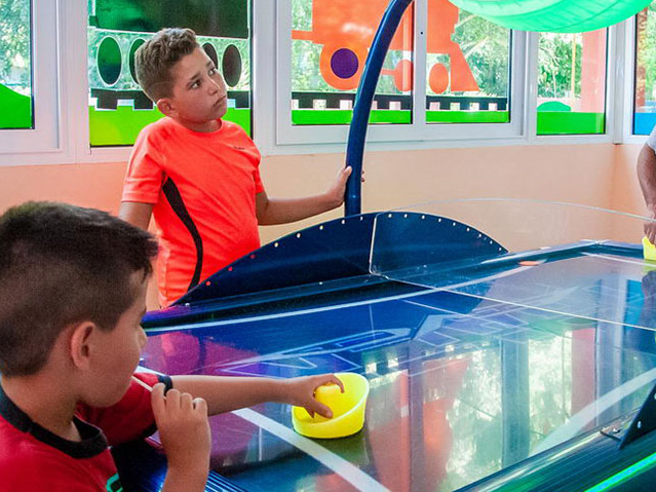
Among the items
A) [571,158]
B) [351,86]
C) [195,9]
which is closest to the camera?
[195,9]

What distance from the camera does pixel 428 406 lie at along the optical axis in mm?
1326

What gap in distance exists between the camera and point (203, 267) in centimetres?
226

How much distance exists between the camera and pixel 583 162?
4943 millimetres

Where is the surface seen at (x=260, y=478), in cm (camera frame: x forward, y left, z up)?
(108, 8, -28)

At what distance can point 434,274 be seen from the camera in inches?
89.2

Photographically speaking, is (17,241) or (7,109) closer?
(17,241)

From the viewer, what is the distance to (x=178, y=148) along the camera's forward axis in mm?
2216

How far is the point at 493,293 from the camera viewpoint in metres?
2.06

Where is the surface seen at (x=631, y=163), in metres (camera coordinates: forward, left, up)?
(5.13, -1.81, 0.49)

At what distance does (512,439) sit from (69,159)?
1.99 meters

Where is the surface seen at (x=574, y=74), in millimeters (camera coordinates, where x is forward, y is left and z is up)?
(4977, -1425, 992)

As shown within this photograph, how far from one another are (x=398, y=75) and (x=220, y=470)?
3080 mm

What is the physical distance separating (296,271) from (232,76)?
1.34 metres

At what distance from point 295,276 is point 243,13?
1481mm

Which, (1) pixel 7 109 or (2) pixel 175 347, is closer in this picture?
(2) pixel 175 347

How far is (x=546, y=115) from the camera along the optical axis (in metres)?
4.78

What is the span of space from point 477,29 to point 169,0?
183 centimetres

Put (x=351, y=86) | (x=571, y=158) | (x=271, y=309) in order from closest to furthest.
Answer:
(x=271, y=309) → (x=351, y=86) → (x=571, y=158)

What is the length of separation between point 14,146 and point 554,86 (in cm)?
314

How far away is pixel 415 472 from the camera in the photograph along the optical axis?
1.10 m

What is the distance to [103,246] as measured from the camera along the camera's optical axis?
3.25 feet

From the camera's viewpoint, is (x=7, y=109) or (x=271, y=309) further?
(x=7, y=109)
